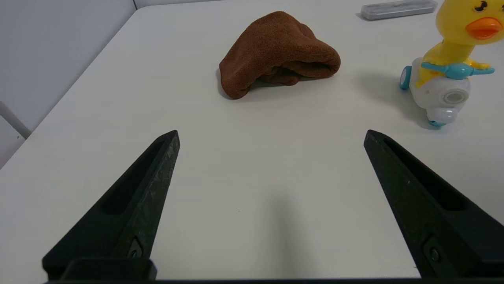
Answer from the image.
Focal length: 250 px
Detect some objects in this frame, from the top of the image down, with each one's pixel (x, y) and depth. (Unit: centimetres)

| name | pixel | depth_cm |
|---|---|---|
| yellow duck toy | [463, 25] | 19.9 |
| brown cloth | [276, 47] | 26.4 |

